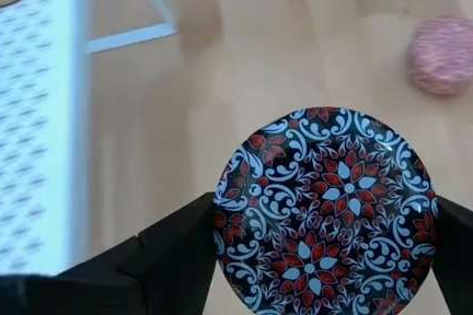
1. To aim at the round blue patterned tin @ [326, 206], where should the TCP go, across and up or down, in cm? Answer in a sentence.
Shift 0.0 cm to the right and 0.9 cm up.
